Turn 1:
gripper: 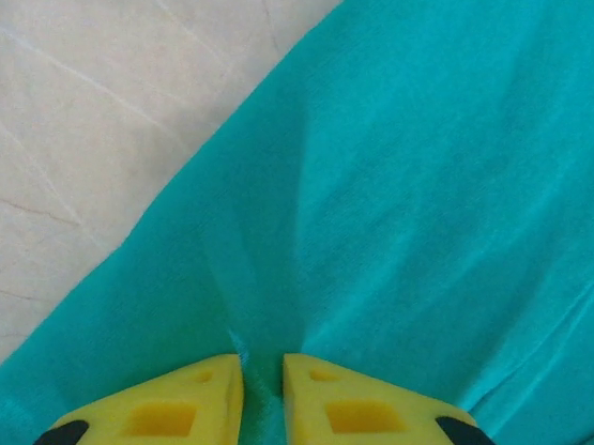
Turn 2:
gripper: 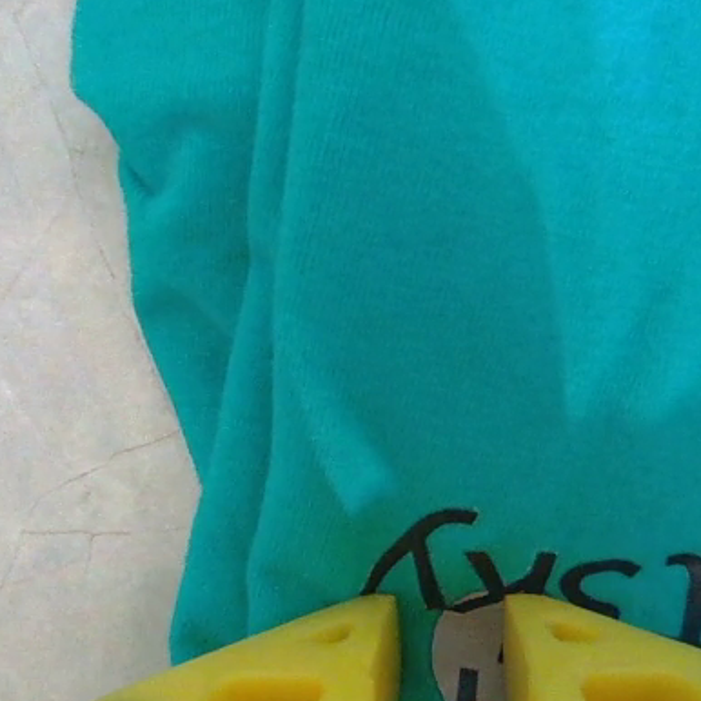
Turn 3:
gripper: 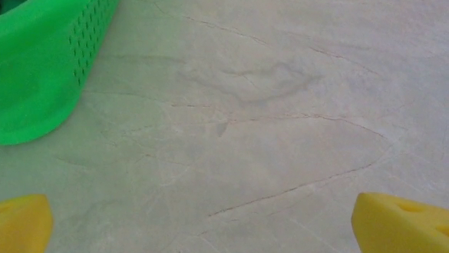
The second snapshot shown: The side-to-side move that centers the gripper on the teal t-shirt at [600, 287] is 1.8 cm right.
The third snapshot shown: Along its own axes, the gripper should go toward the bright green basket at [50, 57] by 6.5 cm left and 3.1 cm up.
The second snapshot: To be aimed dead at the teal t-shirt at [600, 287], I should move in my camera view up.
